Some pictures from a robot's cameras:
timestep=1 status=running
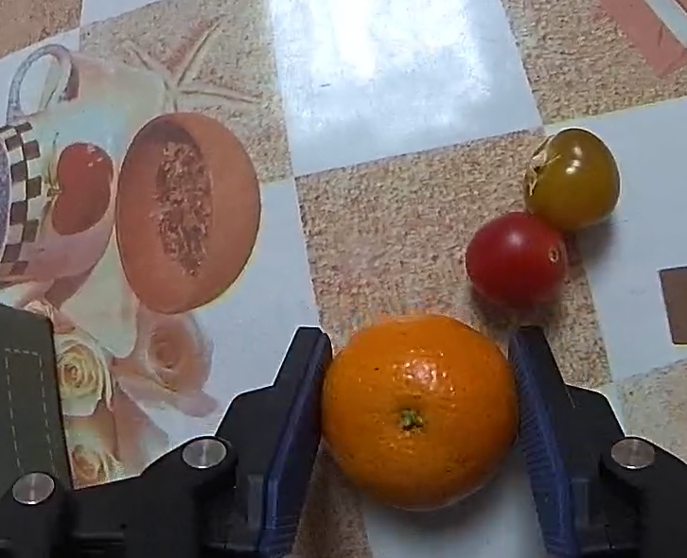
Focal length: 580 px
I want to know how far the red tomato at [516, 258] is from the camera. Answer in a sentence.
The camera sees the red tomato at [516, 258] at a depth of 11.5 centimeters.

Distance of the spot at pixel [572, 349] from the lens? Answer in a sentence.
The range from the camera to the spot at pixel [572, 349] is 12.7 centimeters.

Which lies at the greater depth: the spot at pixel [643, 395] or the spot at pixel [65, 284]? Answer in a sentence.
Comparing the spot at pixel [65, 284] and the spot at pixel [643, 395], the more distant object is the spot at pixel [65, 284].

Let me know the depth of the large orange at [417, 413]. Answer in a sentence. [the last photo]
The distance between the lens and the large orange at [417, 413] is 9.9 centimeters.

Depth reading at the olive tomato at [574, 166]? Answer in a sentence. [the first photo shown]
From the lens, the olive tomato at [574, 166] is about 11.4 centimeters away.

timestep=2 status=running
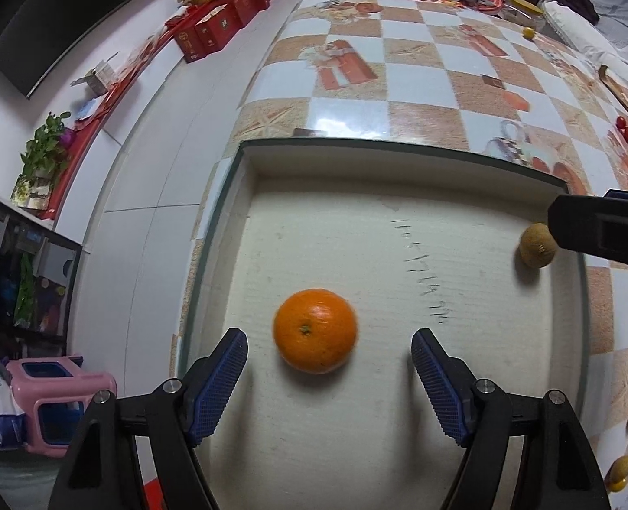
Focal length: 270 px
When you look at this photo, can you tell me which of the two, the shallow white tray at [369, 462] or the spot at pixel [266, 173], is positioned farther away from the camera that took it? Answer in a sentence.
Looking at the shallow white tray at [369, 462] and the spot at pixel [266, 173], the one further back is the spot at pixel [266, 173].

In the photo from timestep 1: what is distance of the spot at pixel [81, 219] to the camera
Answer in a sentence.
Seen from the camera, the spot at pixel [81, 219] lies at a depth of 14.9 centimeters.

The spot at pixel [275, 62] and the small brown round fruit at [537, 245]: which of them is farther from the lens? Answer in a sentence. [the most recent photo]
Depth comparison of the spot at pixel [275, 62] and the small brown round fruit at [537, 245]: the farther is the spot at pixel [275, 62].

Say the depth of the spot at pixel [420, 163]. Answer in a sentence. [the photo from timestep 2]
The photo places the spot at pixel [420, 163] at a depth of 13.6 centimeters.

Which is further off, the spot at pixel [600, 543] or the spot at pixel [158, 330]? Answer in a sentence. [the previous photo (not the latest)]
Between the spot at pixel [600, 543] and the spot at pixel [158, 330], the one lying at greater depth is the spot at pixel [158, 330].

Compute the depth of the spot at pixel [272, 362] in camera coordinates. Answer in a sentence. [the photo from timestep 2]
The spot at pixel [272, 362] appears at a camera distance of 13.4 centimeters.

